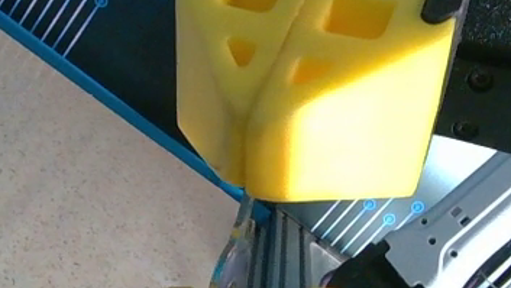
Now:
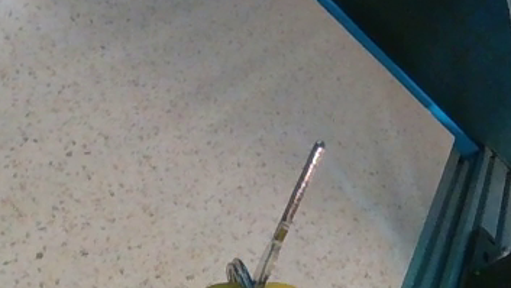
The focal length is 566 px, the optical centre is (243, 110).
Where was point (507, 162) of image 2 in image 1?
[297, 219]
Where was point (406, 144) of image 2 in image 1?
[203, 232]
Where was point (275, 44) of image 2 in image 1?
[53, 159]
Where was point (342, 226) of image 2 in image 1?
out of view
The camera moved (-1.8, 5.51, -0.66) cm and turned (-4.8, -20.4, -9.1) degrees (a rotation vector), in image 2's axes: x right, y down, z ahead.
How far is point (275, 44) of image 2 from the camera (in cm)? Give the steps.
In image 1: (53, 159)
Lens distortion: small
With the camera's turn undone = (53, 159) rotated by (4.8, 20.4, 9.1) degrees = (259, 96)
Disparity in y = 96 - 44 = 52 px
Pixels from centre = 96 - 110 = -14 px
Depth = (focal length * move down - pixels from centre * move ahead) / disparity = (566 * 5.51 - (-14) * (-0.66)) / 52 = (3118.66 - 9.24) / 52 = 3109.42 / 52 = 59.8 cm
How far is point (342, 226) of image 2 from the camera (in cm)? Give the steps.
In image 1: out of view, so can't triangulate
Estimated depth: about 45.0 cm
